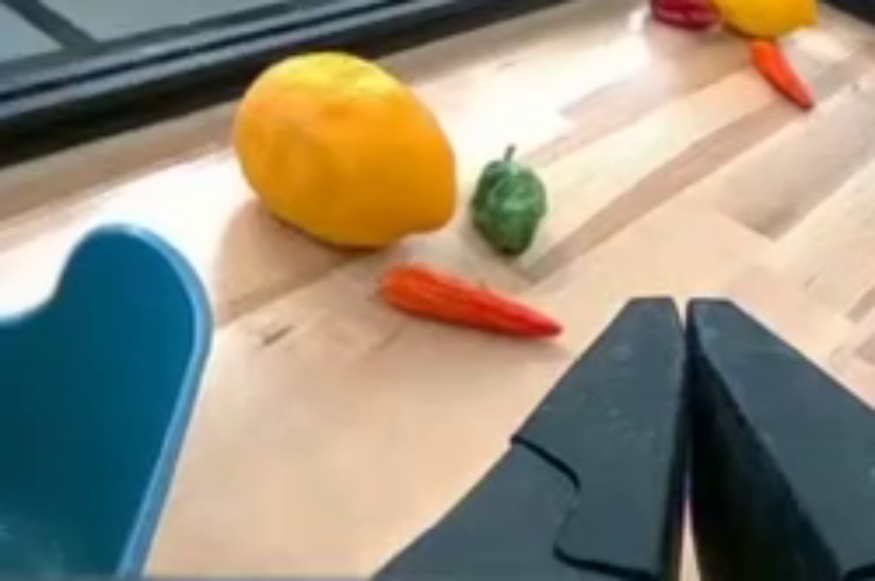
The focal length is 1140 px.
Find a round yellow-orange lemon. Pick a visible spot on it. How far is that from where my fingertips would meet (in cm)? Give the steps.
Where the fingertips would meet: pixel (693, 358), depth: about 11.0 cm
Round yellow-orange lemon: pixel (344, 152), depth: about 34.5 cm
Ahead = object depth - fingertip depth = 34.5 - 11.0 = 23.5 cm
Right of the fingertips: about -8.4 cm
Down from the fingertips: about -2.2 cm
Total distance = sqrt(ahead^2 + right^2 + down^2) = sqrt(23.5^2 + (-8.4)^2 + (-2.2)^2) = 25.1 cm
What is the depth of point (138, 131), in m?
0.392
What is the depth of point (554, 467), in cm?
7.0
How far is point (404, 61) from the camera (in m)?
0.498
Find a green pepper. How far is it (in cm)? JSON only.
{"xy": [505, 197], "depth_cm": 39.2}
